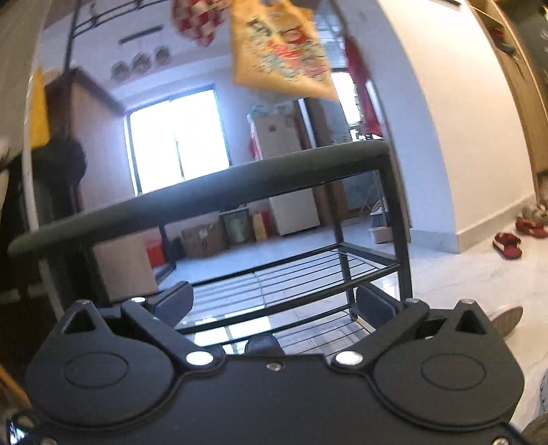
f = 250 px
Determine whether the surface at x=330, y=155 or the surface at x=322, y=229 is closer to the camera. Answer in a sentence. Comparing the surface at x=330, y=155 with the surface at x=322, y=229, the nearer to the camera is the surface at x=330, y=155.
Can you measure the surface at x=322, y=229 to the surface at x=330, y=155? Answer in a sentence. As the crow flies, the surface at x=322, y=229 to the surface at x=330, y=155 is 2341 millimeters.
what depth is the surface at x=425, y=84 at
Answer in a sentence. The photo places the surface at x=425, y=84 at a depth of 896 millimeters.
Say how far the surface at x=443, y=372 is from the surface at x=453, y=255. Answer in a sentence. Between the surface at x=443, y=372 and the surface at x=453, y=255, the distance is 1188 millimeters.
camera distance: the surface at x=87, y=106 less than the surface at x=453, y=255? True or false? true
